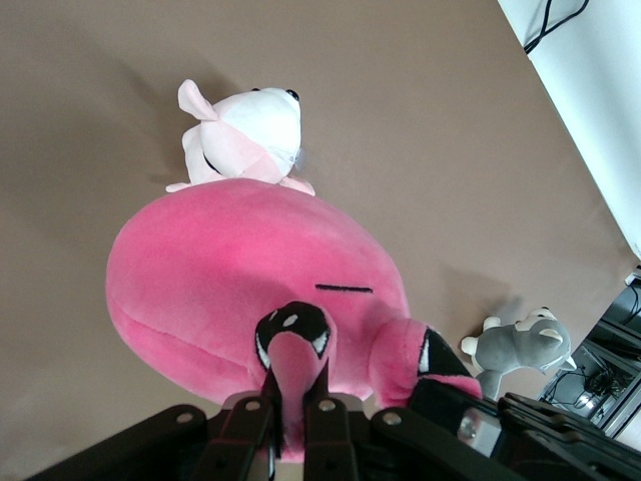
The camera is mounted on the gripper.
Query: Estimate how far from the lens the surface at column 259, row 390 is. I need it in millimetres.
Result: 142 mm
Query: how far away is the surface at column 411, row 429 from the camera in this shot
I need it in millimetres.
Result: 105 mm
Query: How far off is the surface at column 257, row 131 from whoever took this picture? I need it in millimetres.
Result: 373 mm
